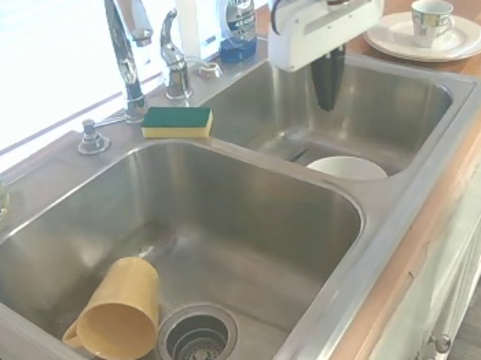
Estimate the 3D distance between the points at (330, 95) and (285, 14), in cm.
16.6
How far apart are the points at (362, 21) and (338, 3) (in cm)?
8.1
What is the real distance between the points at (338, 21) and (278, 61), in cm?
10.3
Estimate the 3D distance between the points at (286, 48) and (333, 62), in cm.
11.2
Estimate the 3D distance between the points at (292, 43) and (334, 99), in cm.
15.4
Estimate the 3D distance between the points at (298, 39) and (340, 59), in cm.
11.3
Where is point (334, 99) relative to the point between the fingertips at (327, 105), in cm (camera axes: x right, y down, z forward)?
0.9, -0.7, -1.1
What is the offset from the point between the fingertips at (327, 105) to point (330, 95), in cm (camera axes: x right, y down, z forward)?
0.2, -1.2, -2.3
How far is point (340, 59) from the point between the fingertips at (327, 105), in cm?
7.2
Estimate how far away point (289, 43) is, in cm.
64.5
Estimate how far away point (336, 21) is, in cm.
69.6
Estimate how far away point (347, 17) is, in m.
0.711
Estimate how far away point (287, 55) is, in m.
0.652
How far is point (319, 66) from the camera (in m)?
0.734
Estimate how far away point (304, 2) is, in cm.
65.1
